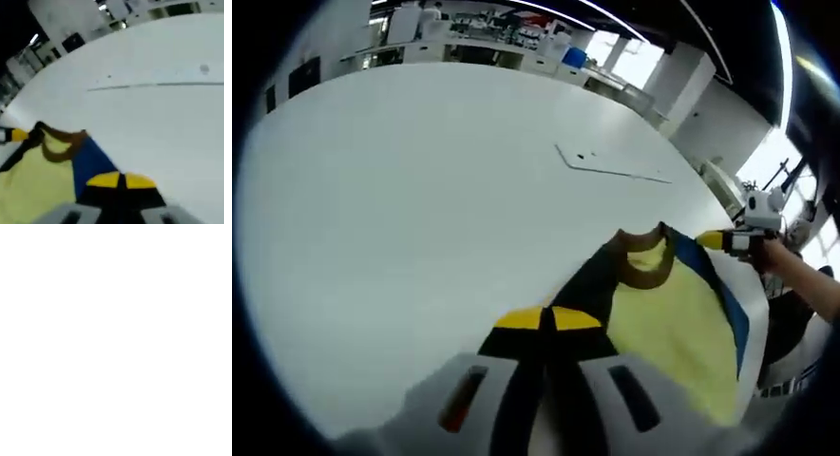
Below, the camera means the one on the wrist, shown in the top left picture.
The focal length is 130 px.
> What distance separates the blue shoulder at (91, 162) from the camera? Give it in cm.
approx. 15.3cm
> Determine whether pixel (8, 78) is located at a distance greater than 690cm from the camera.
no
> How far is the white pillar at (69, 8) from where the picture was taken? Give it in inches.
approx. 73.0in
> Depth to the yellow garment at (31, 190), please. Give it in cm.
approx. 16.5cm
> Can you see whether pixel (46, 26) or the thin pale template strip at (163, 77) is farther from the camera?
pixel (46, 26)
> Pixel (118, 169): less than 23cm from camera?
yes
